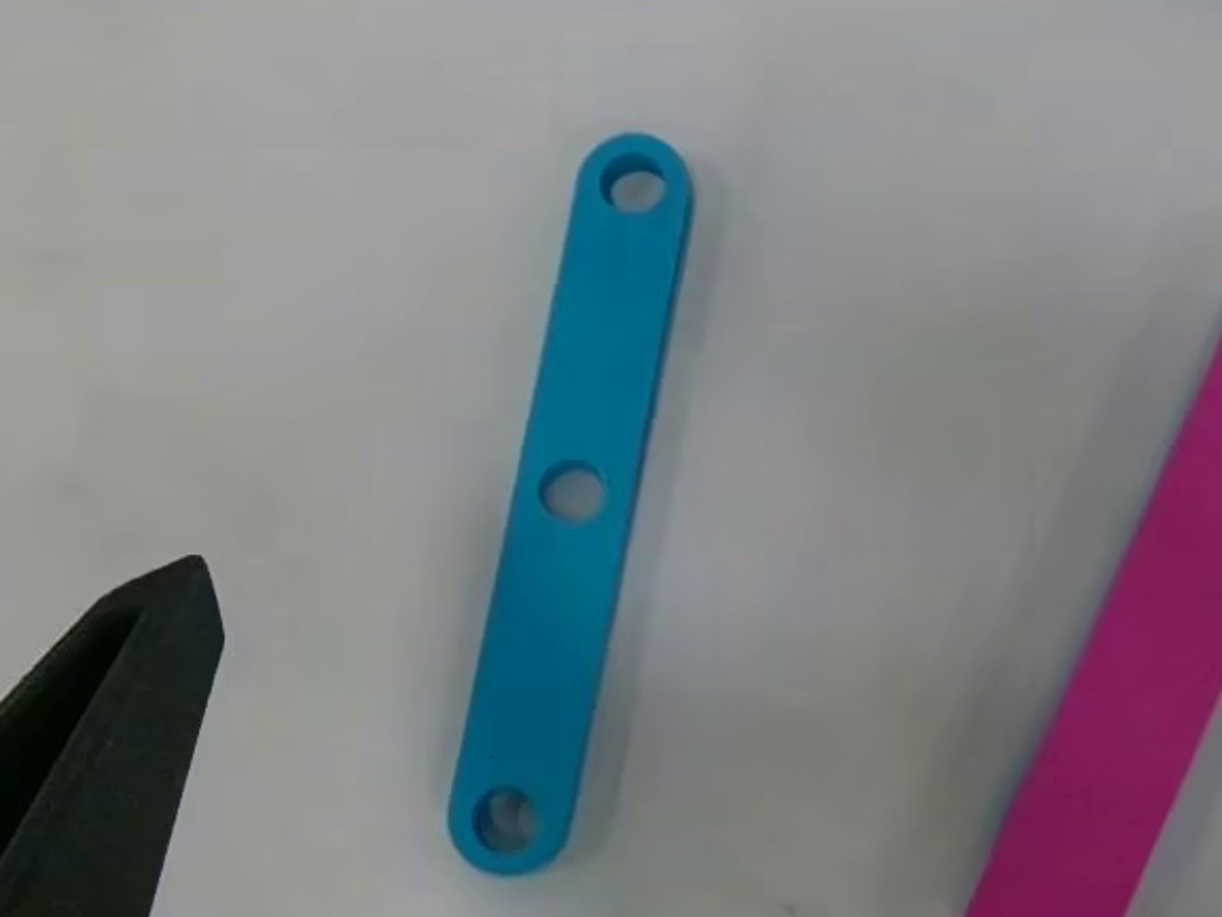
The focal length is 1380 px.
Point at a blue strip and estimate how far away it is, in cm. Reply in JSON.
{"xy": [623, 244], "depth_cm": 21.5}
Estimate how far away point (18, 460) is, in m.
0.22
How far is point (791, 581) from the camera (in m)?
0.21
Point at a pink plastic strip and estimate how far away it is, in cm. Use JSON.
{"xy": [1076, 843], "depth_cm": 19.3}
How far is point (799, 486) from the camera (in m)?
0.22
